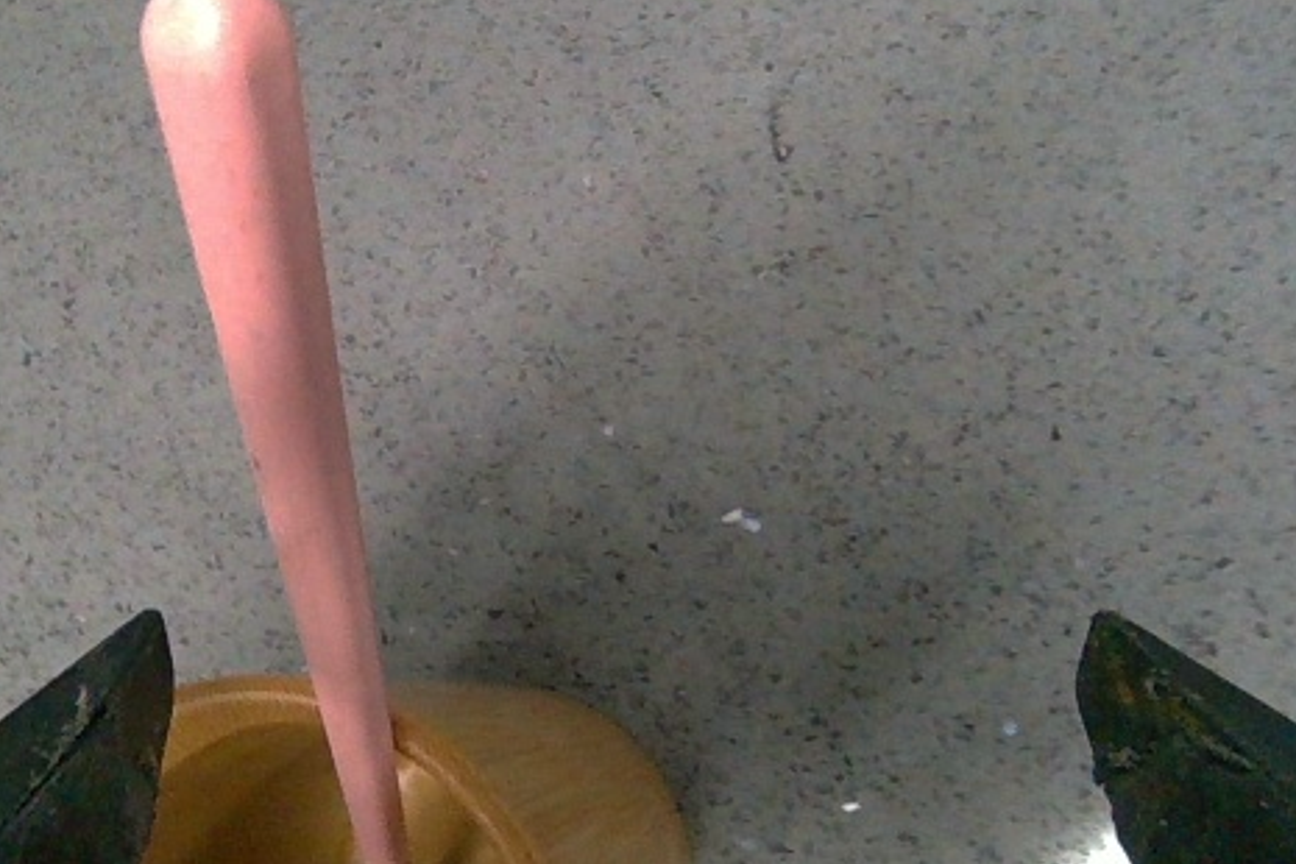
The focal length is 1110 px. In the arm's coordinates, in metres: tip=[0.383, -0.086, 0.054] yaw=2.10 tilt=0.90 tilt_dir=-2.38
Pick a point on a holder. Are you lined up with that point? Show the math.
Holder: pixel (539, 854)
Where the gripper would land if lowered vertically: (744, 725)
Offset right in the image ≈ -0.013 m
Offset up in the image ≈ -0.020 m
Image right, in the arm's axes = (cos(yaw), sin(yaw)) = (cos(2.10), sin(2.10)) = (-0.505, 0.863)
Image up, in the arm's axes = (-sin(yaw), cos(yaw)) = (-0.863, -0.505)
Move = offset right × image right + offset up × image up = -0.013 × (-0.505, 0.863) + (-0.020) × (-0.863, -0.505) = (0.024, -0.001) m
Goal = tip + move = (0.383, -0.086) + (0.024, -0.001) = (0.407, -0.087) m
Length of the move = √(0.024² + (-0.001)²) = 0.024 m
Lined up (within 0.02 m)? 0.024 ≥ 0.02, so no
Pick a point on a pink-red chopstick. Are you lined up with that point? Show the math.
Pink-red chopstick: pixel (280, 388)
Where the gripper would land if lowered vertically: (744, 725)
Offset right in the image ≈ -0.013 m
Offset up in the image ≈ 0.012 m
Image right, in the arm's axes = (cos(yaw), sin(yaw)) = (cos(2.10), sin(2.10)) = (-0.505, 0.863)
Image up, in the arm's axes = (-sin(yaw), cos(yaw)) = (-0.863, -0.505)
Move = offset right × image right + offset up × image up = -0.013 × (-0.505, 0.863) + 0.012 × (-0.863, -0.505) = (-0.004, -0.017) m
Goal = tip + move = (0.383, -0.086) + (-0.004, -0.017) = (0.379, -0.103) m
Length of the move = √((-0.004)² + (-0.017)²) = 0.017 m
Lined up (within 0.02 m)? 0.017 < 0.02, so yes
